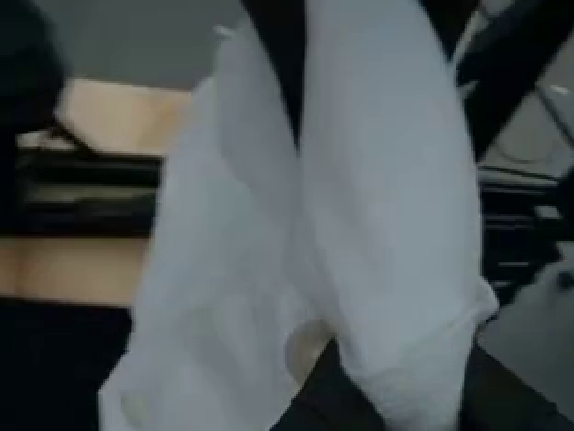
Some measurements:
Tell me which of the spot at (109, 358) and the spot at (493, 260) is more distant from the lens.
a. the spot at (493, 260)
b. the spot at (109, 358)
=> a
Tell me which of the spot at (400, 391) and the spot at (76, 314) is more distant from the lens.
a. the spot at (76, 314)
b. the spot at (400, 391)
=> a
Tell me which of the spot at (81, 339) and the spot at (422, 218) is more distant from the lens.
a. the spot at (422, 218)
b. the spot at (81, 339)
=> b
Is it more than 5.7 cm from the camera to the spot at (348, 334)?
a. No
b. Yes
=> b
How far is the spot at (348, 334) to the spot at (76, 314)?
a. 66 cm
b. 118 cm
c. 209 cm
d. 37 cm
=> d
